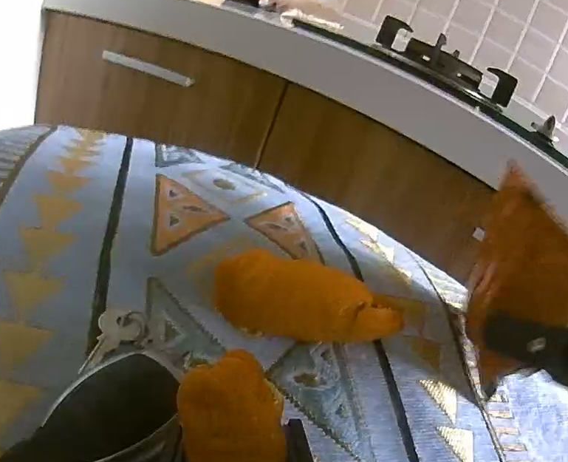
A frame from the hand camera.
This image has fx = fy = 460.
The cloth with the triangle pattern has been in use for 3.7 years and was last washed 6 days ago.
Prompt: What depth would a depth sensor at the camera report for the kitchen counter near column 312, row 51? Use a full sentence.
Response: The distance between the lens and the kitchen counter near column 312, row 51 is 40.9 cm.

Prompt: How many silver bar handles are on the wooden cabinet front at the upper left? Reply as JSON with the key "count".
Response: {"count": 1}

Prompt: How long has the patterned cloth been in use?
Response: The patterned cloth has been in use for 3.7 years.

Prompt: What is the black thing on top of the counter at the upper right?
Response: A gas stove

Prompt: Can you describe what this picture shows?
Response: A soft orange object lies on a blue patterned cloth between the orange-tipped fingers of a gripper, with a kitchen counter and wooden cabinets behind.

